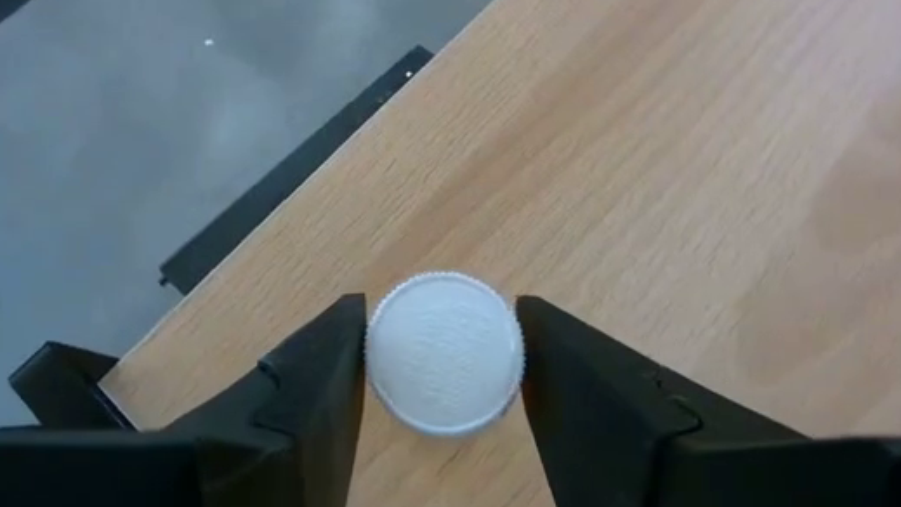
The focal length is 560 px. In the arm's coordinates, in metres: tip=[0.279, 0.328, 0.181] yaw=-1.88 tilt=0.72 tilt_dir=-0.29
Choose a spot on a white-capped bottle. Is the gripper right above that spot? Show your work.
White-capped bottle: at (441, 353)
Where the gripper would land: (451, 323)
Offset right in the picture ≈ -0.003 m
Offset up in the picture ≈ -0.009 m
Picture right, in the arm's axes = (cos(yaw), sin(yaw)) = (cos(-1.88), sin(-1.88)) = (-0.304, -0.953)
Picture up, in the arm's axes = (-sin(yaw), cos(yaw)) = (0.953, -0.304)
Move = offset right * picture right + offset up * picture up = -0.003 * (-0.304, -0.953) + (-0.009) * (0.953, -0.304) = (-0.008, 0.006) m
Target = tip + move = (0.279, 0.328) + (-0.008, 0.006) = (0.271, 0.334) m
Distance to move = sqrt((-0.008)^2 + 0.006^2) = 0.010 m
Lined up (within 0.02 m)? 0.010 < 0.02, so yes
